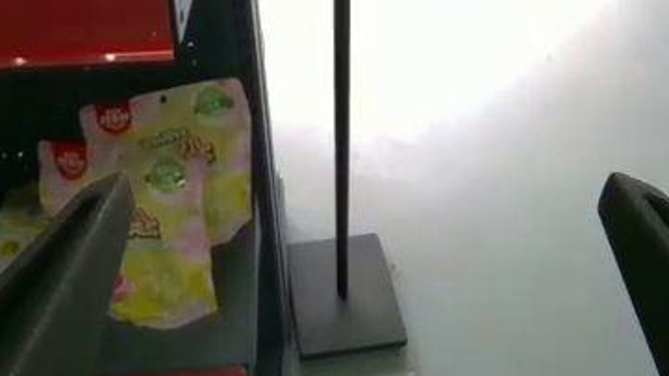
Input: Camera distance of point (627, 321) in m?
Output: The depth of point (627, 321) is 1.31 m.
Input: Between point (627, 321) and point (514, 302), how far is it in m?
Output: distance from point (514, 302) to point (627, 321) is roughly 0.23 m
Input: Tell me which of point (247, 152) and point (458, 367) sits nearer to the lens.
Output: Of point (247, 152) and point (458, 367), the lower depth value goes to point (247, 152).
Input: I want to know how far point (230, 104) is from the camera. Measure in m.
Output: Along the camera's viewing axis, point (230, 104) is 0.66 m out.
Input: distance camera point (514, 302)
Measure in m.
Output: Point (514, 302) has a depth from the camera of 1.35 m.
